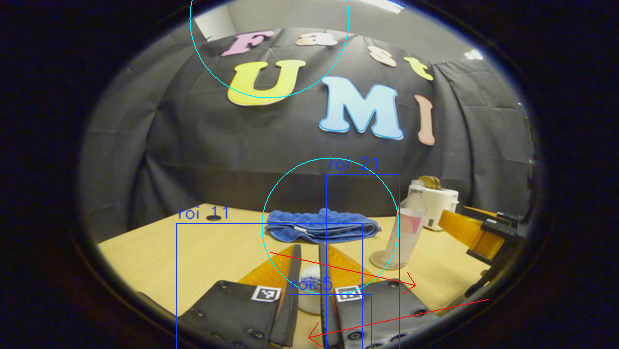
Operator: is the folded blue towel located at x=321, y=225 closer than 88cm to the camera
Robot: yes
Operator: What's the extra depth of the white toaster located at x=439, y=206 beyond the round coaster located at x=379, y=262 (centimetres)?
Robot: 11.6
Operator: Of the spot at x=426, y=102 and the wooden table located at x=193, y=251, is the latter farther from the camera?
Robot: no
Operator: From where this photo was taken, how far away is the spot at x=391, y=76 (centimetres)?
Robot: 56.1
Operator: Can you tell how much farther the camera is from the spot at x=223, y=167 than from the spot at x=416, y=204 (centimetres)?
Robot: 33.0
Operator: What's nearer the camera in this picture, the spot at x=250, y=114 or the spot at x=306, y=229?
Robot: spot at x=306, y=229
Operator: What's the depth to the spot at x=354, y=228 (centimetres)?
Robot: 41.6
